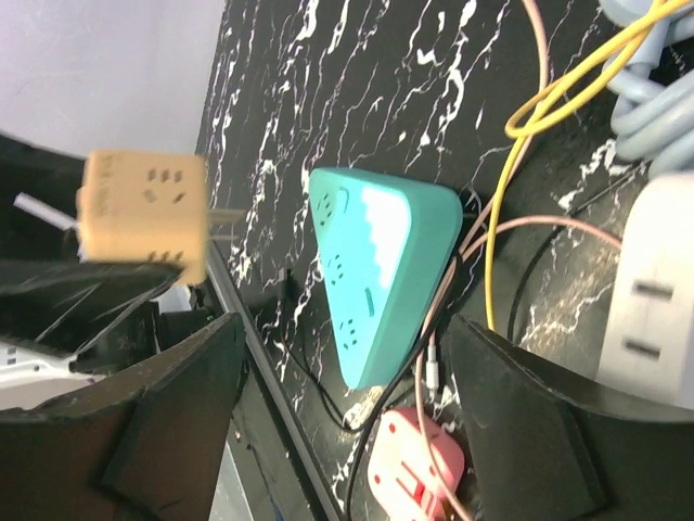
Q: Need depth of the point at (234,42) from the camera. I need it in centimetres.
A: 50.5 centimetres
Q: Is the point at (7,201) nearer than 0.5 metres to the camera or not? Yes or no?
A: yes
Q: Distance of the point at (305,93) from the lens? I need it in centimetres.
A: 37.1 centimetres
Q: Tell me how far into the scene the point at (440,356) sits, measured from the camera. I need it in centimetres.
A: 24.6 centimetres
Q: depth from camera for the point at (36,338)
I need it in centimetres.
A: 21.6 centimetres
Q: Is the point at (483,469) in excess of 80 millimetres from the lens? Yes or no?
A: yes
